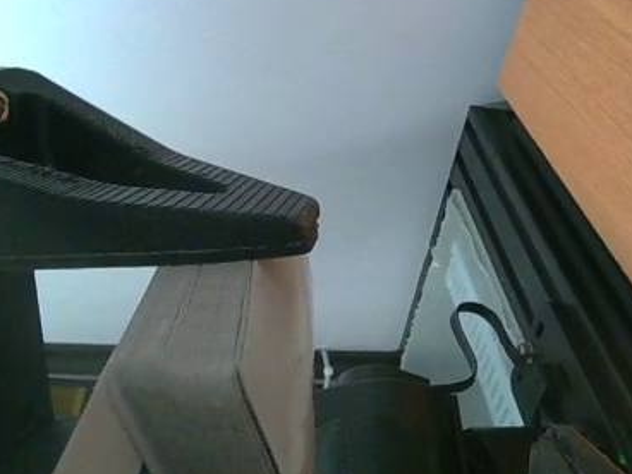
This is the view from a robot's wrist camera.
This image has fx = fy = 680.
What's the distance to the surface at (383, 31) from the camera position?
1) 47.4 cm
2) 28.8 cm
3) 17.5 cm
1
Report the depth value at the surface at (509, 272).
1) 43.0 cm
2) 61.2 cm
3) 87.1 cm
1
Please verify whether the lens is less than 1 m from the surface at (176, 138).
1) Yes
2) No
1
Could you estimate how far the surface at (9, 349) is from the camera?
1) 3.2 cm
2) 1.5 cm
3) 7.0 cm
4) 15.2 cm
4
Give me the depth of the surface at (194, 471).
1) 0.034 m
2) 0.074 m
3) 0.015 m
2
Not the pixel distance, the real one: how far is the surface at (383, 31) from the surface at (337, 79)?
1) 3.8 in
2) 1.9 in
2
